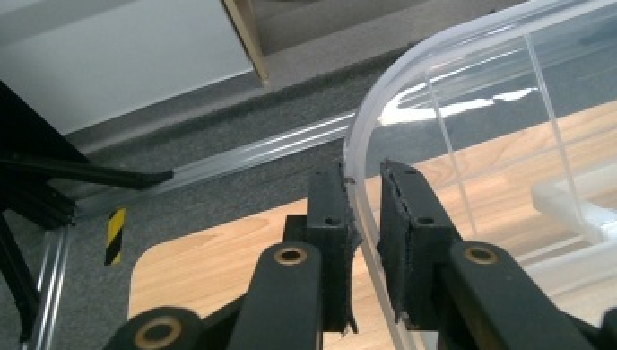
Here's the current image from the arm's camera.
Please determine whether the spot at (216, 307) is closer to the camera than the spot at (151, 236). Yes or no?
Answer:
Yes
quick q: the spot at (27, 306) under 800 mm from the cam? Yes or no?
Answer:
No
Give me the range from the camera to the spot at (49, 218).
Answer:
~1206 mm
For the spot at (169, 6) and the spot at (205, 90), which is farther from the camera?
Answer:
The spot at (205, 90)
